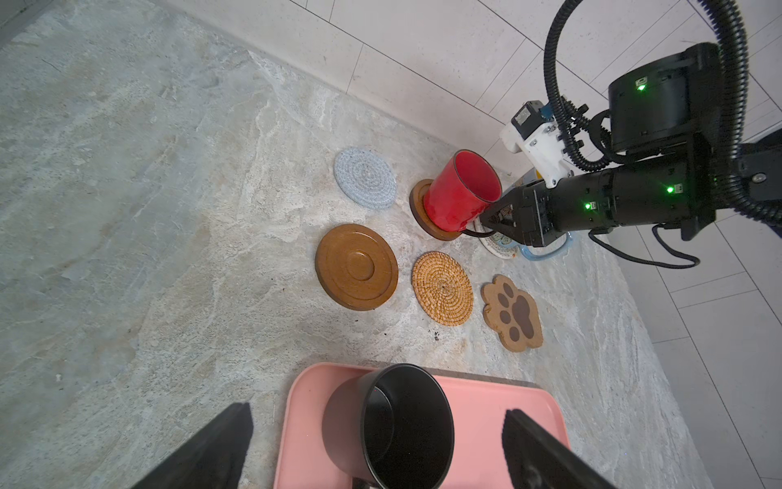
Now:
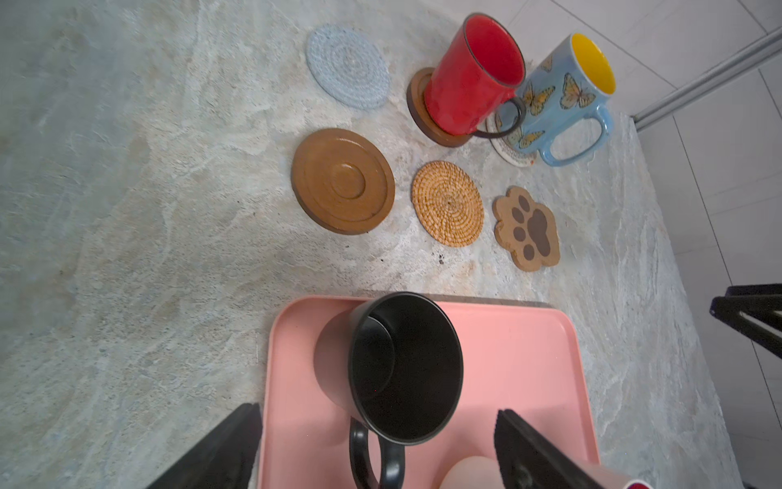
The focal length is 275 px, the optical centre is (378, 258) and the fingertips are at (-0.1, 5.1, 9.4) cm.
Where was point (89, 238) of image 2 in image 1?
[155, 303]
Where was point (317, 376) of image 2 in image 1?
[324, 439]
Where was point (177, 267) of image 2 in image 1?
[218, 331]
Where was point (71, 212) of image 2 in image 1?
[145, 282]
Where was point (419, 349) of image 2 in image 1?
[417, 419]
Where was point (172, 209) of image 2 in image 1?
[220, 283]
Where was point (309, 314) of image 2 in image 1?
[321, 379]
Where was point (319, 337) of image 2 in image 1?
[328, 401]
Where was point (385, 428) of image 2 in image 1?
[386, 488]
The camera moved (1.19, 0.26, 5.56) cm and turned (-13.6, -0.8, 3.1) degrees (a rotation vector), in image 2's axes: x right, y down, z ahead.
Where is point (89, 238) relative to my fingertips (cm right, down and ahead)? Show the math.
In image 1: (155, 303)
Lens distortion: small
Corrected for the turn = (155, 303) rotated by (13.6, 0.8, -3.1) degrees = (166, 249)
Disparity in x = 166 − 89 = 77 px
Pixels from centre = 166 − 378 = -212 px
Depth = (focal length × move right − pixels from centre × move ahead) / disparity = (275 × 1.19 − (-212) × 5.56) / 77 = (327.25 − (-1178.72)) / 77 = 1505.97 / 77 = 19.6 cm
Right of the camera = (x − centre x) × depth / focal length = (89 − 378) × 19.6 / 275 = -20.6 cm
Down from the camera = (y − centre y) × depth / focal length = (238 − 258) × 19.6 / 275 = -1.4 cm
Offset = (right, down, depth) − fingertips = (-20.6, -1.4, 19.6) − (-0.1, 5.1, 9.4) = (-20.5, -6.5, 10.2) cm
If I closed now, would that point be between the fingertips? no
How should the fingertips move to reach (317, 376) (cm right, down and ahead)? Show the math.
In image 1: (324, 439)
Lens distortion: small
Corrected for the turn = (324, 439) rotated by (13.6, 0.8, -3.1) degrees = (341, 359)
Disparity in x = 341 − 317 = 24 px
Pixels from centre = 341 − 378 = -37 px
Depth = (focal length × move right − pixels from centre × move ahead) / disparity = (275 × 1.19 − (-37) × 5.56) / 24 = (327.25 − (-205.72)) / 24 = 532.97 / 24 = 22.2 cm
Right of the camera ≈ -4.9 cm
Down from the camera ≈ 8.8 cm
Offset = (right, down, depth) − fingertips = (-4.9, 8.8, 22.2) − (-0.1, 5.1, 9.4) = (-4.8, 3.7, 12.8) cm
If I closed now, would that point be between the fingertips? no
